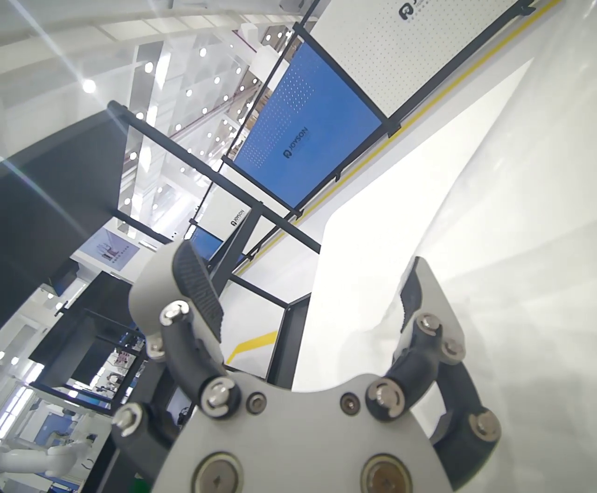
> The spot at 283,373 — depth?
approximately 0.701 m
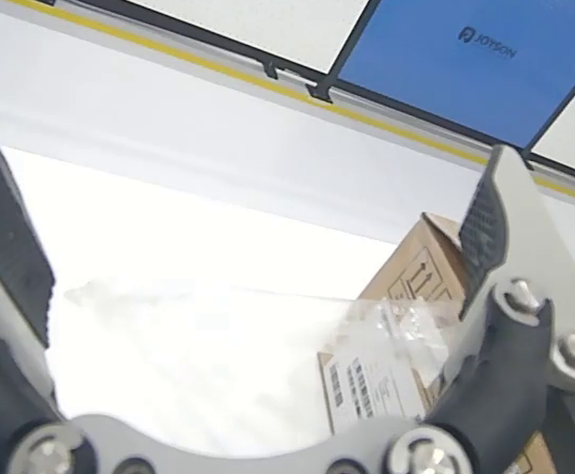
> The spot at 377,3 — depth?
approximately 2.379 m
